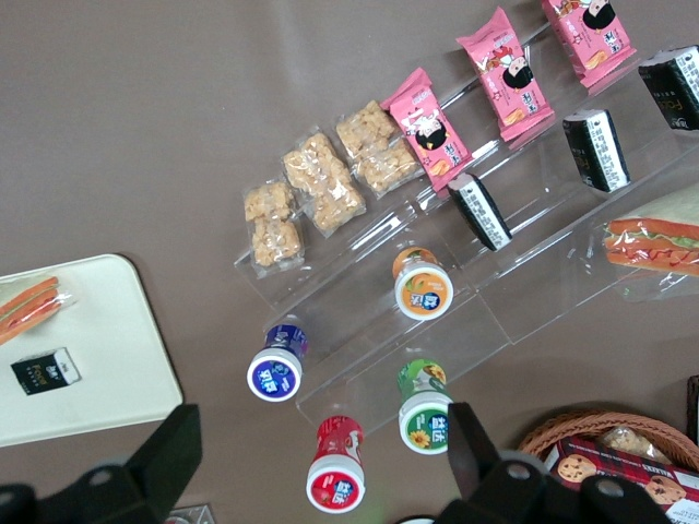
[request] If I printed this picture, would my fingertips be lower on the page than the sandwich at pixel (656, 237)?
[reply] yes
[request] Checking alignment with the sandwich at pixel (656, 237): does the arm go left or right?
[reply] right
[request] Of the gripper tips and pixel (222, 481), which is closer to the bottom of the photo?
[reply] pixel (222, 481)
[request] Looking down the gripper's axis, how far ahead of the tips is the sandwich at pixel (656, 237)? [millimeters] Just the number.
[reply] 202
